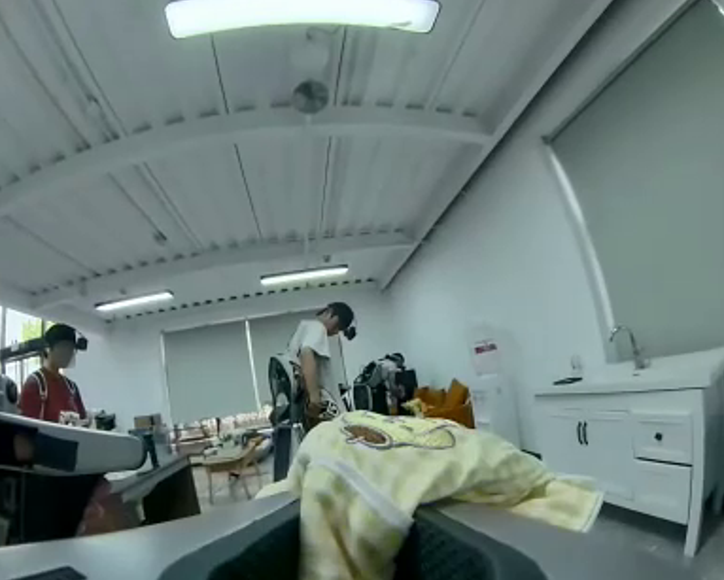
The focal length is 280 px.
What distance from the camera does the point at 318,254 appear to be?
11.839 feet

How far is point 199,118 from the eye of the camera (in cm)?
171.0

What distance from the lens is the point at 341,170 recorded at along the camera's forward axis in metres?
2.61

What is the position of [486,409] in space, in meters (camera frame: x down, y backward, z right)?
(0.991, -2.193, 1.090)

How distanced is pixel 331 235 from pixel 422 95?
2.00 metres

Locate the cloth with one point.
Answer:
(380, 471)

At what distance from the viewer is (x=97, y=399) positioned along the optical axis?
355.2cm

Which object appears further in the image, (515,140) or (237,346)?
(237,346)

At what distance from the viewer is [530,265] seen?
2142 mm

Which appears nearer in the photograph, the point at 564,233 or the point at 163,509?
the point at 163,509

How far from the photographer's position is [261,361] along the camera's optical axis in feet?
13.36

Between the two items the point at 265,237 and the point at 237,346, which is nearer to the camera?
the point at 265,237

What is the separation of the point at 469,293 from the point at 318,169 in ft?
6.28

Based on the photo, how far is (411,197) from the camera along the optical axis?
3.18 meters

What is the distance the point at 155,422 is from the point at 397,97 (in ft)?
17.02

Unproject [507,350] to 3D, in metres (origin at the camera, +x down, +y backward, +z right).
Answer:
(0.511, -2.402, 1.334)

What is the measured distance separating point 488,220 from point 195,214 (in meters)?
2.80

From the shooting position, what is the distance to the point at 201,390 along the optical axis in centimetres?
382.8
